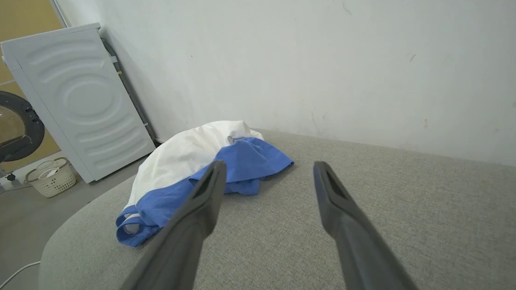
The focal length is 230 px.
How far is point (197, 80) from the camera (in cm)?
95.1
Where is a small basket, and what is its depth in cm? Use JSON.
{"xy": [52, 176], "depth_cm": 133.1}
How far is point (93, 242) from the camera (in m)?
0.321
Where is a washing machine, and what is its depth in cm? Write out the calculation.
Location: (78, 97)
Edges: (41, 32), (68, 159)
Size in the image = √((68 − 41)² + (159 − 32)²) = 130 px
Real size ≈ 66.1 cm
Depth = focal length × real size / size in the image = 230 × 66.1 / 130 = 116.9 cm
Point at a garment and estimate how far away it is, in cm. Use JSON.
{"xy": [184, 157], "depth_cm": 37.2}
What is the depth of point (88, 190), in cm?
137.3
